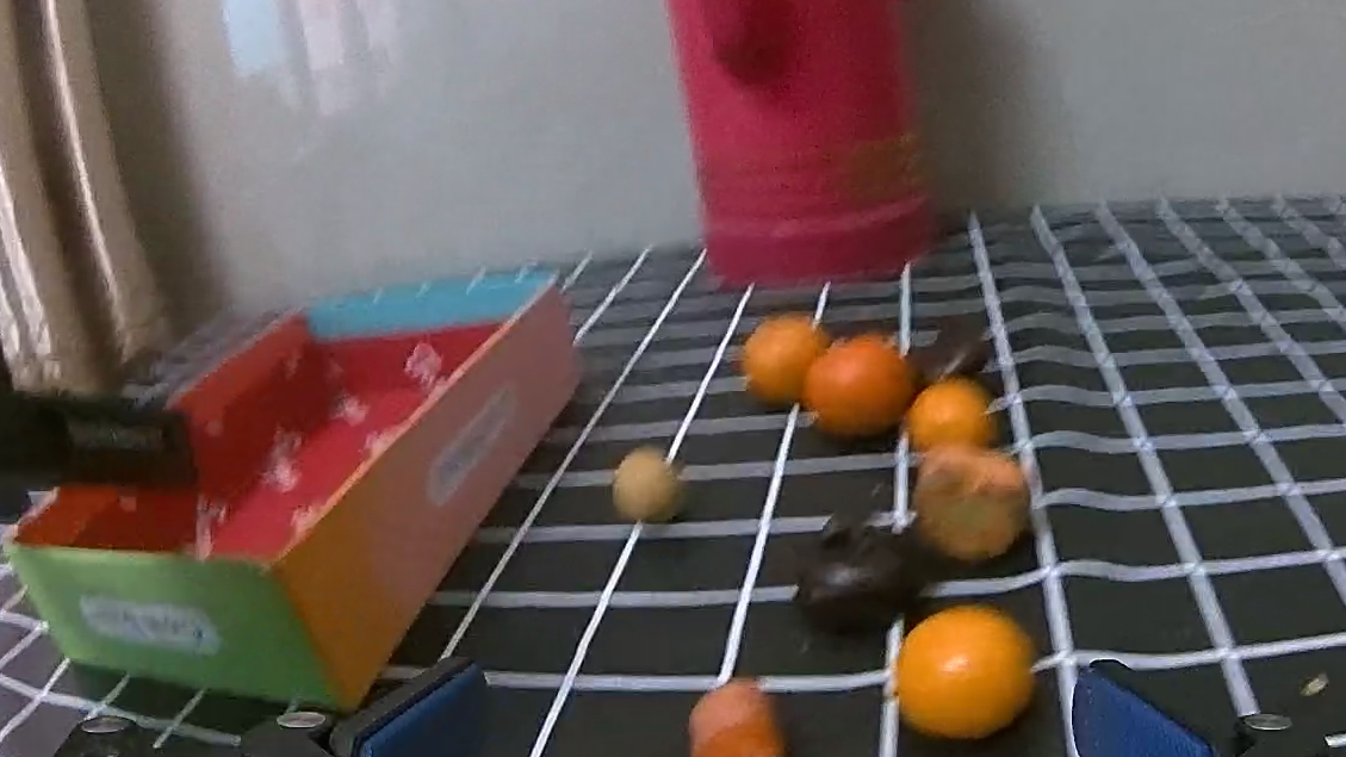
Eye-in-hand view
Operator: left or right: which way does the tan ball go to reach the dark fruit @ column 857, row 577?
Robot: right
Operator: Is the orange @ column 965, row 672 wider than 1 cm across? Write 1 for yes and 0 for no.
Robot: 1
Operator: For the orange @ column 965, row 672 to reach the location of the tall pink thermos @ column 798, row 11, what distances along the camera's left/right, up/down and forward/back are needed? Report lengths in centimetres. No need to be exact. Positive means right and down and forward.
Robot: -3, -29, 24
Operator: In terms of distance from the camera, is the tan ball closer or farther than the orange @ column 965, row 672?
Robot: farther
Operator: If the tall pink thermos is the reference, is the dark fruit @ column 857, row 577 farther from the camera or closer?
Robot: closer
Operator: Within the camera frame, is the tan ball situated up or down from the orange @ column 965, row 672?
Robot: up
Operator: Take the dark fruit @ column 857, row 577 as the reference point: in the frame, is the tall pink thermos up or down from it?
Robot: up
